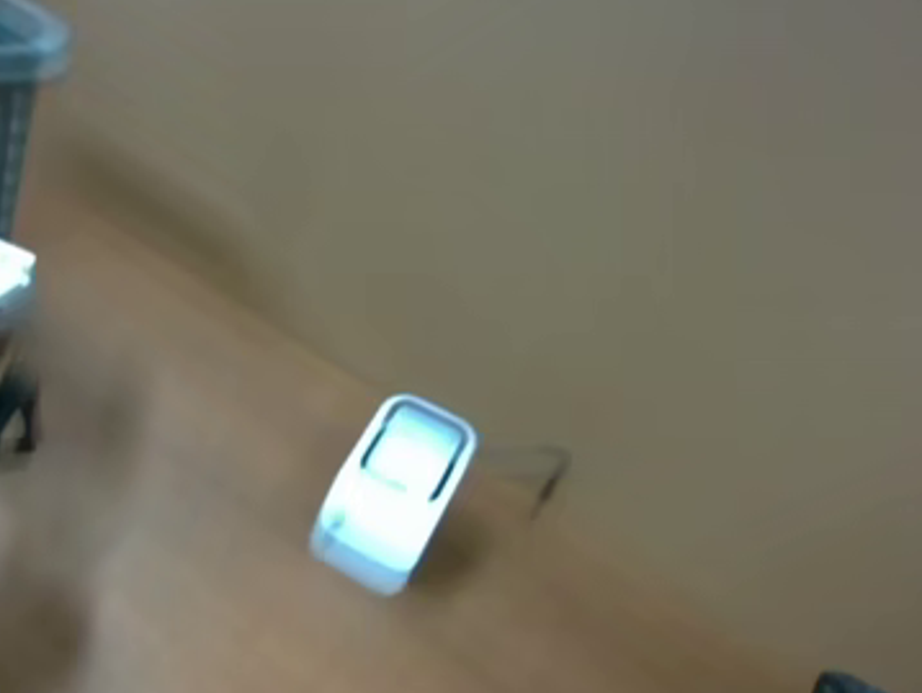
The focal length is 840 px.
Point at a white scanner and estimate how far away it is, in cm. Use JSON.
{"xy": [397, 480], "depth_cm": 68.3}
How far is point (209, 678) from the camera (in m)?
0.57
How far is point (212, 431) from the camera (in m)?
0.77
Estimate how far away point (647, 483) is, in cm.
74.6
